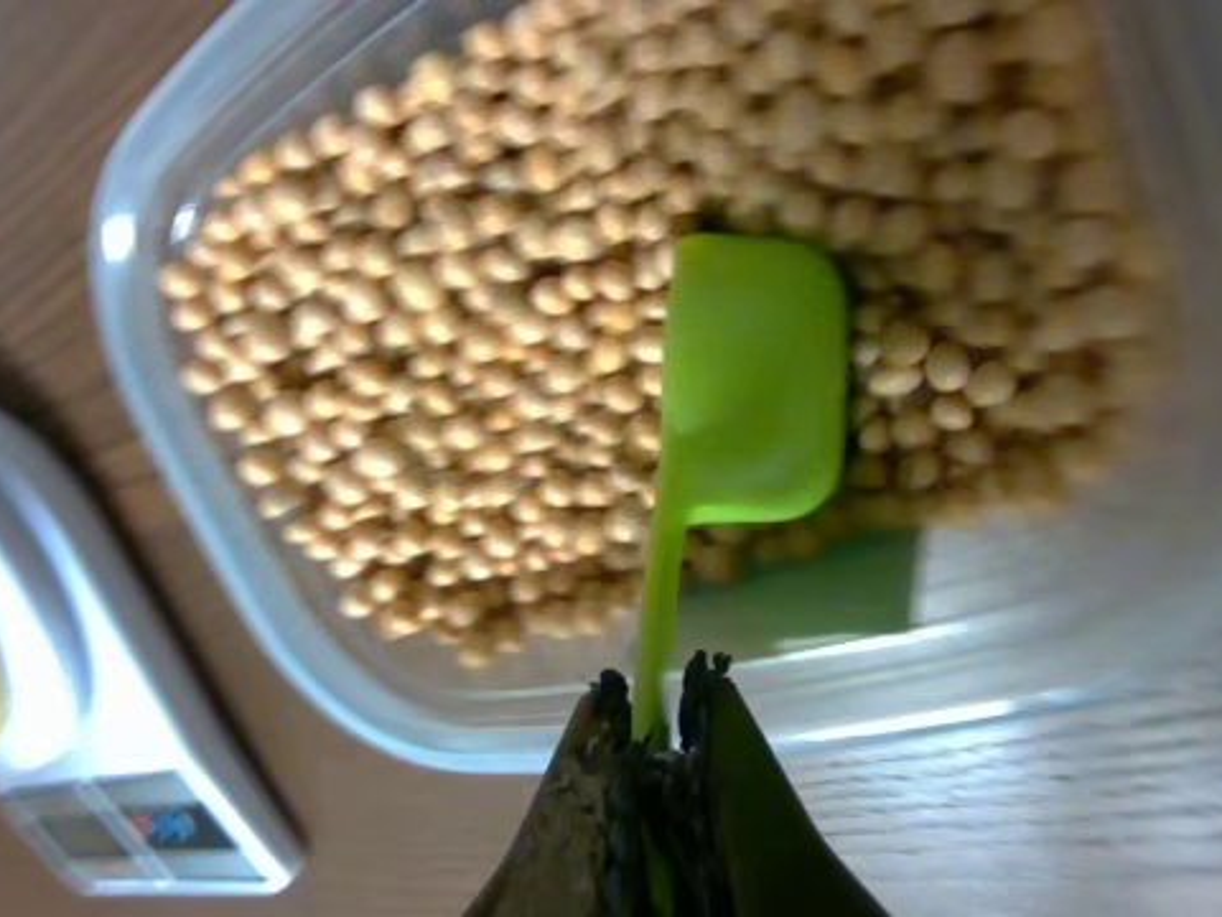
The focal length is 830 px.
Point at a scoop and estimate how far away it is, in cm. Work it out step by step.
Location: (752, 444)
Opposite edges: (657, 488), (821, 502)
Apparent size = √((821 - 657)² + (502 - 488)²) = 165 px
Real size ≈ 2.2 cm
Depth = focal length × real size / apparent size = 830 × 2.2 / 165 = 11.1 cm
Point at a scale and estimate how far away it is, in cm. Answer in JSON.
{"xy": [118, 778], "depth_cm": 30.2}
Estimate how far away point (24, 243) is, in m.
0.251
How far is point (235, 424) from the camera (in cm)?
14.0
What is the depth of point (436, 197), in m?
0.123
